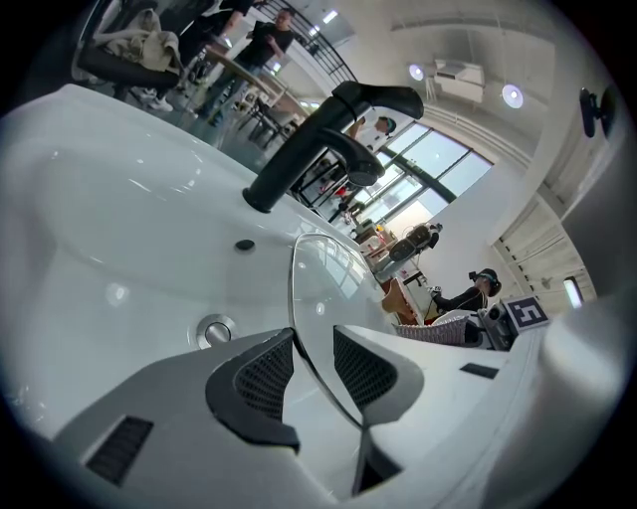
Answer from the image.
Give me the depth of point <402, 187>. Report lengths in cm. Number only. 370
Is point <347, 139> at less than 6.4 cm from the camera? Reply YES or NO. NO
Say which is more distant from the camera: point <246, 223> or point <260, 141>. point <260, 141>
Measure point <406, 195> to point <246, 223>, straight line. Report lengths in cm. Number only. 453
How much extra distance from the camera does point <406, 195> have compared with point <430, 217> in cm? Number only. 52
